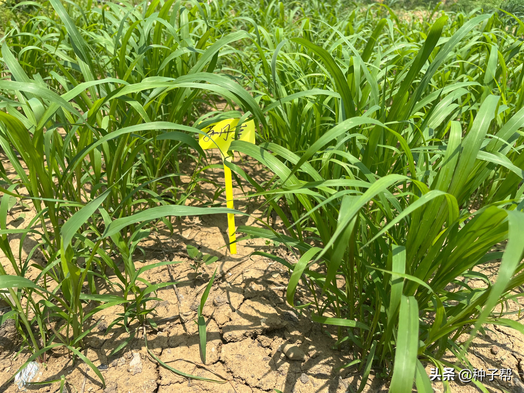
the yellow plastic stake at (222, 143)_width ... 78 mm
